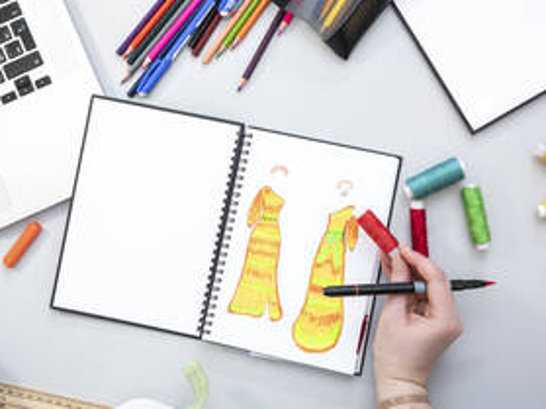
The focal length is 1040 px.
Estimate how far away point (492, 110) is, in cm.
99.9
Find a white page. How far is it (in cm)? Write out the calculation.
Location: (304, 241)
Edges: (276, 357), (327, 143)
Apparent size = sqrt((327 - 276)**2 + (357 - 143)**2) = 220 px
Actual size ~ 20.9 cm
Depth = focal length * actual size / apparent size = 1040 * 20.9 / 220 = 98.8 cm
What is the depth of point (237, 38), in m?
1.017
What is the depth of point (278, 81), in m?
1.018
